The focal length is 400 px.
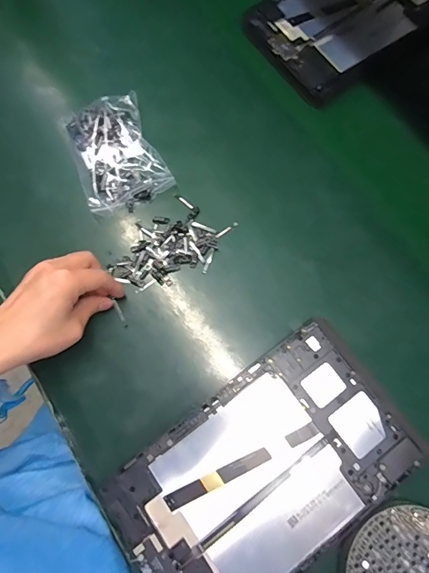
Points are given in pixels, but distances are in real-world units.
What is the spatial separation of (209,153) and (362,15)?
10.91 inches

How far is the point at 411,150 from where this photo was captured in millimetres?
529

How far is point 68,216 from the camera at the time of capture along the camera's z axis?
1.600 ft

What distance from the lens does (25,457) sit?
1.484 feet

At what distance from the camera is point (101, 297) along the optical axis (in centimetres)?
40.1

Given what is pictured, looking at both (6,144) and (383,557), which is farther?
(6,144)

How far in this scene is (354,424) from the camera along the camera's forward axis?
36.4 cm

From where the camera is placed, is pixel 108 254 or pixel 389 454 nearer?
pixel 389 454

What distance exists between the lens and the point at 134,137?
45.4 centimetres

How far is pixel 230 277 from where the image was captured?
424mm

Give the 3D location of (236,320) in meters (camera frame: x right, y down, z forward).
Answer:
(0.022, 0.034, 0.412)

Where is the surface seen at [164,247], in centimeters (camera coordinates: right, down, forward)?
(-5.3, -4.2, 42.6)

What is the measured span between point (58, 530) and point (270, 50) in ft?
1.757

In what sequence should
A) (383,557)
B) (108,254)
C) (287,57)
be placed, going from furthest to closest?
(287,57) → (108,254) → (383,557)

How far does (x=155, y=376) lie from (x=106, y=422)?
0.060 meters

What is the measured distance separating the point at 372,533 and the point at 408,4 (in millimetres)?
600

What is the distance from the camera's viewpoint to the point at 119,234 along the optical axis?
432mm

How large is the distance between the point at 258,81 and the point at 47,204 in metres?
0.293

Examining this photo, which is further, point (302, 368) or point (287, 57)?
point (287, 57)

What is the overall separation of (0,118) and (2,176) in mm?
95

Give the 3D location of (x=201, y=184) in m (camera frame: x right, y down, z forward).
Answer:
(-0.015, -0.116, 0.451)

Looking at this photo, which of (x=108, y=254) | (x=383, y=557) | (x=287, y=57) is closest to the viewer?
(x=383, y=557)

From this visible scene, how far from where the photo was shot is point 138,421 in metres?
0.387
